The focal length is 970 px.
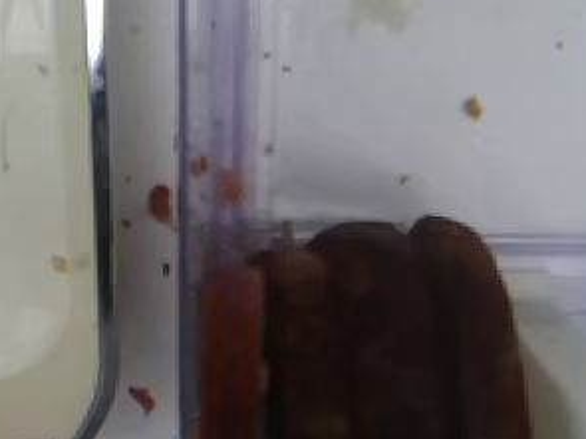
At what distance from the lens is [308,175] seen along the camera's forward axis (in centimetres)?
17.0

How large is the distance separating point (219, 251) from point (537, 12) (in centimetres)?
6.5

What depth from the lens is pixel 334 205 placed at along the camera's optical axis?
17.2 centimetres

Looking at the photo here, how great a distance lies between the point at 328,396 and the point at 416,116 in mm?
61

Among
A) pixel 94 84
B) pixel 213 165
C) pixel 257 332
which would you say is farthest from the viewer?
pixel 213 165

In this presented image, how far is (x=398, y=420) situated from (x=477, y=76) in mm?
66

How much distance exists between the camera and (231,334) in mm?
119

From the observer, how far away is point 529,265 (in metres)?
0.178

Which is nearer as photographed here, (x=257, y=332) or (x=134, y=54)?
(x=257, y=332)

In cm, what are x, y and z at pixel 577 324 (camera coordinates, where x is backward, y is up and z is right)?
(-18.3, -1.9, 5.1)

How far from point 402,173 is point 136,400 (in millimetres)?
67

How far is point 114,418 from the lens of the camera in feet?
0.612

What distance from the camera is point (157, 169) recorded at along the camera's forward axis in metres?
0.168

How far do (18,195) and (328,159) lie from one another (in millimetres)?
54

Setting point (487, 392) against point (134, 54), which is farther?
point (134, 54)

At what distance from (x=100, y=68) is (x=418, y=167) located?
5.9 cm

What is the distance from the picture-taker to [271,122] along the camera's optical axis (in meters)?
0.167

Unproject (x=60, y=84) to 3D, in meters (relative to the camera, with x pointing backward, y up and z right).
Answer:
(-0.160, 0.023, -0.039)

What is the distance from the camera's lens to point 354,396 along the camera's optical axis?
0.413 ft

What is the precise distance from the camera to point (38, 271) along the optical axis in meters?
0.172

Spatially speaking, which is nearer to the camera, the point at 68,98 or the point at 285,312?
the point at 285,312

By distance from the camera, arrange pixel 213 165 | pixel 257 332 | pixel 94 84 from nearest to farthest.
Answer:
pixel 257 332, pixel 94 84, pixel 213 165

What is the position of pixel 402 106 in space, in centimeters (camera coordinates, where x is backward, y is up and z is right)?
(-16.7, 1.9, 1.8)
